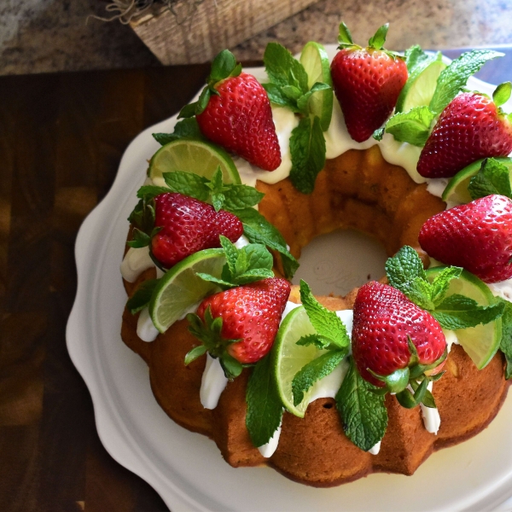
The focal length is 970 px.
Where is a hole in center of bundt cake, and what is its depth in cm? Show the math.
Position in the image: (340, 262)
Endpoints: (295, 274), (385, 251)
Apparent size = sqrt((385 - 295)**2 + (274 - 251)**2) = 93 px
Physical size ~ 5.9 cm
Depth = focal length * physical size / apparent size = 970 * 5.9 / 93 = 61.5 cm
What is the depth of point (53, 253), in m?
0.643
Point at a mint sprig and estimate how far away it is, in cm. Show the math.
Position in the image: (299, 102)
Endpoints: (280, 44), (312, 189)
Apparent size = sqrt((312 - 280)**2 + (189 - 44)**2) = 148 px
Physical size ~ 8.5 cm
Depth = focal length * physical size / apparent size = 970 * 8.5 / 148 = 55.7 cm
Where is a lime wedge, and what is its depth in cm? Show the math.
Position in the image: (293, 357)
Endpoints: (289, 411), (296, 308)
Apparent size = sqrt((296 - 289)**2 + (411 - 308)**2) = 103 px
Physical size ~ 5.2 cm
Depth = focal length * physical size / apparent size = 970 * 5.2 / 103 = 49.0 cm
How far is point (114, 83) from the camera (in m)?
0.676
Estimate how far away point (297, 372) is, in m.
0.489
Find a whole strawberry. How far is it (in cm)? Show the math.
Position in the image: (237, 113)
Endpoints: (212, 64), (270, 170)
Apparent size = sqrt((270 - 212)**2 + (170 - 64)**2) = 121 px
Physical size ~ 6.5 cm
Depth = focal length * physical size / apparent size = 970 * 6.5 / 121 = 52.1 cm
